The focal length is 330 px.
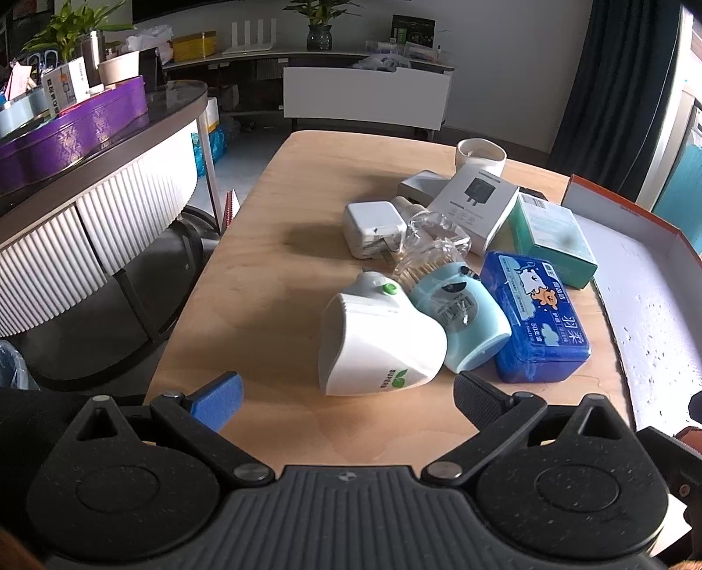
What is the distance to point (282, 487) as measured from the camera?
0.06 meters

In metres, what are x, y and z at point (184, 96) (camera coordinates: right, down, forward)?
(-0.294, -0.363, 0.441)

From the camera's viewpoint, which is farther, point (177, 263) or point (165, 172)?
point (177, 263)

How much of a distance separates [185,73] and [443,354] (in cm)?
155.9

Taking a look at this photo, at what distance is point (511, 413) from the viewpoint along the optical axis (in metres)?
0.08

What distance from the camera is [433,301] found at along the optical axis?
0.543ft

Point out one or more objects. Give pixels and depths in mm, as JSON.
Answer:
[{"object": "white mug", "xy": [377, 346], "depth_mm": 133}]

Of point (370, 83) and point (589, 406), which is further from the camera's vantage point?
point (370, 83)

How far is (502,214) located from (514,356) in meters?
0.13

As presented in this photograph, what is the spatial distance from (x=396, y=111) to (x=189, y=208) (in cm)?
79.8

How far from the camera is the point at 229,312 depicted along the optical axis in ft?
0.65

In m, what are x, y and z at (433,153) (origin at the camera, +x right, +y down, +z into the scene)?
(0.115, -0.208, 0.417)

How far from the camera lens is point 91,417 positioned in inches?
2.73

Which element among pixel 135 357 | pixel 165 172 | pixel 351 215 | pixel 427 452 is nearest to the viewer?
pixel 427 452

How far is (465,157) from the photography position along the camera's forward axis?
0.29 meters

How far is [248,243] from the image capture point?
25.0 centimetres

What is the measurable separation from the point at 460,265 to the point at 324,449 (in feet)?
0.38

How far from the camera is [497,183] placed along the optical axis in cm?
25.2
